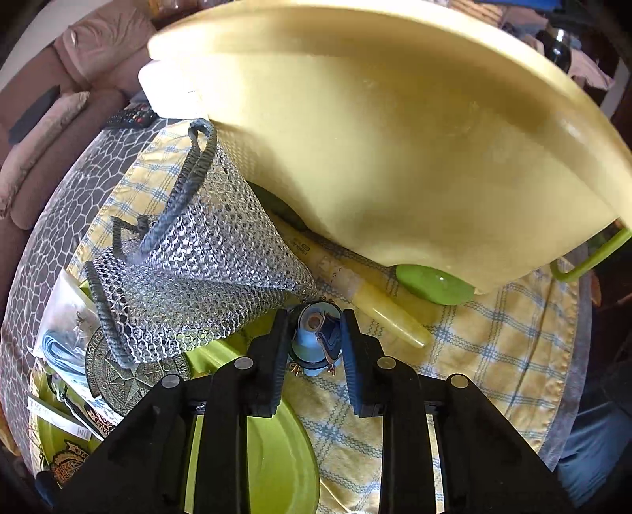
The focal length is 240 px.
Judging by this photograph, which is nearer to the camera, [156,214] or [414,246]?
[414,246]

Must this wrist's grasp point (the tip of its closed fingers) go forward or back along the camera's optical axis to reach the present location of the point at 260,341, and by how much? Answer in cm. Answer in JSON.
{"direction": "back", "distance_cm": 4.1}

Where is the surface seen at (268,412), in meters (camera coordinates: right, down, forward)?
(-0.014, 0.047, 0.062)

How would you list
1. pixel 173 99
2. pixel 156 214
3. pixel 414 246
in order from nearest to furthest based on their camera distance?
pixel 414 246 → pixel 156 214 → pixel 173 99

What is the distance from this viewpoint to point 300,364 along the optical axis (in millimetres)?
121

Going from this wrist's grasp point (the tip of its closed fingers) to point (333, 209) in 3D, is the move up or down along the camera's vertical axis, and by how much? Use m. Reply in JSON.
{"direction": "up", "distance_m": 0.057}

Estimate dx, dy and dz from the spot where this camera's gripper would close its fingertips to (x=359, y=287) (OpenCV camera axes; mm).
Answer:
(29, -15, 20)

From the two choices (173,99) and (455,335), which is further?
(173,99)

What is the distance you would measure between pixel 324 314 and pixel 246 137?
0.091 meters

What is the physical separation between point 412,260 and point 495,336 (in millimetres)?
103

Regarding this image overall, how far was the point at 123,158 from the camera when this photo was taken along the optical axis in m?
0.250

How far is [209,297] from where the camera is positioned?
0.311ft

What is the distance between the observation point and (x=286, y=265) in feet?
0.365

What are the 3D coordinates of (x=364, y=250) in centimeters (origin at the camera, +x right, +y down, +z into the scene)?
(3.0, -0.3, 14.3)

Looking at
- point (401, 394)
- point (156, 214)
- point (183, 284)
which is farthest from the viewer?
point (156, 214)

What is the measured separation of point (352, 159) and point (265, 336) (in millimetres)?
75

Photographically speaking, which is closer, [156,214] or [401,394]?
[401,394]

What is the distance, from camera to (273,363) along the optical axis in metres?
0.078

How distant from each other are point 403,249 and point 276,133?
8.1cm

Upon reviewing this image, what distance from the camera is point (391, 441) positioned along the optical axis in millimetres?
45

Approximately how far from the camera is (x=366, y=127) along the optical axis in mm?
65

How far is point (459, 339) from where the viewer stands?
0.466ft

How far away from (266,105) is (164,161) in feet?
0.734

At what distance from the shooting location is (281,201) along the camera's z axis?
15.0 cm

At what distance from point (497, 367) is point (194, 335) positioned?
197 millimetres

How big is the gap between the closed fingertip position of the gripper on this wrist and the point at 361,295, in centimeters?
3.7

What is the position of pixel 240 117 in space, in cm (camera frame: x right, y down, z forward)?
(-3.0, -5.7, 8.6)
